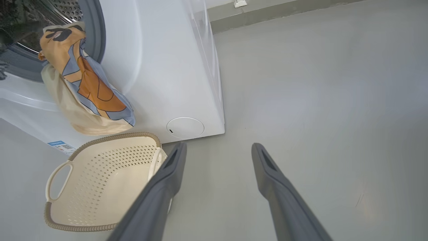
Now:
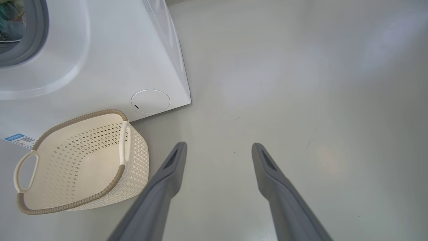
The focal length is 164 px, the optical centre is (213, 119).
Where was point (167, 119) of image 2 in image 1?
[197, 146]
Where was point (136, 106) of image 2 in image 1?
[171, 130]
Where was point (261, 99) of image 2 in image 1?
[304, 140]
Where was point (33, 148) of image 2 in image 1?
[69, 158]
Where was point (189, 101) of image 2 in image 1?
[223, 131]
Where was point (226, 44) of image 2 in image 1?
[267, 74]
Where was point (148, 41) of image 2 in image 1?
[193, 72]
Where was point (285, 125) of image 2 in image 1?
[332, 176]
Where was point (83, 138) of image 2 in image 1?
[115, 154]
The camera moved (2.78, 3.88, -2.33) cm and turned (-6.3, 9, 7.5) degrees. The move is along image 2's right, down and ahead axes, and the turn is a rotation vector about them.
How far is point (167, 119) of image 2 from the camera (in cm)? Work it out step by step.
Same point in image 1: (197, 146)
Lens distortion: small
Without the rotation = (197, 146) rotated by (6.3, -9, -7.5) degrees = (173, 132)
Parallax in y = 132 − 119 = 13 px
Pixels from centre = 132 − 119 = 13 px
Depth = (focal length × move down − pixels from centre × move ahead) / parallax = (164 × 3.88 − 13 × (-2.33)) / 13 = (636.32 − (-30.29)) / 13 = 666.61 / 13 = 51.3 cm
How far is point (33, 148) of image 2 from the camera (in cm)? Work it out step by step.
Same point in image 1: (69, 158)
Lens distortion: too large to triangulate
Depth ≈ 39.4 cm
